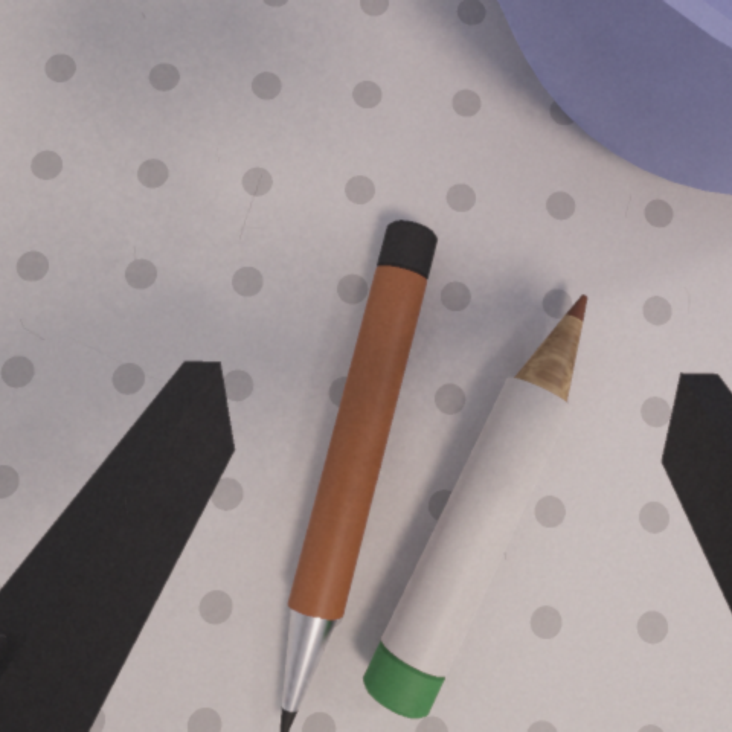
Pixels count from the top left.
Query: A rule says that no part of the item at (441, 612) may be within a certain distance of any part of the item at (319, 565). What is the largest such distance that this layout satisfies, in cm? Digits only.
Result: 0.9
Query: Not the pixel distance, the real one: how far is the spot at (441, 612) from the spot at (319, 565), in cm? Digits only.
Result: 2.7
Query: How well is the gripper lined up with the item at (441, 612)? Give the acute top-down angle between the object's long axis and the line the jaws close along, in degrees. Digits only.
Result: 65
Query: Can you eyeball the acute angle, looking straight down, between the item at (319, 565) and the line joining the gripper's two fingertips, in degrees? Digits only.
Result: 78
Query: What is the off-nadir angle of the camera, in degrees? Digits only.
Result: 7
